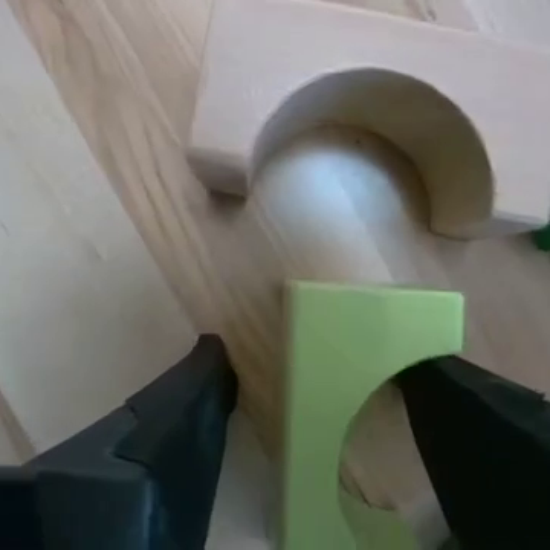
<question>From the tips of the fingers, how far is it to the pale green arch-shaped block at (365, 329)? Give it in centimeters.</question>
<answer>Around 3.5 centimeters to the pale green arch-shaped block at (365, 329).</answer>
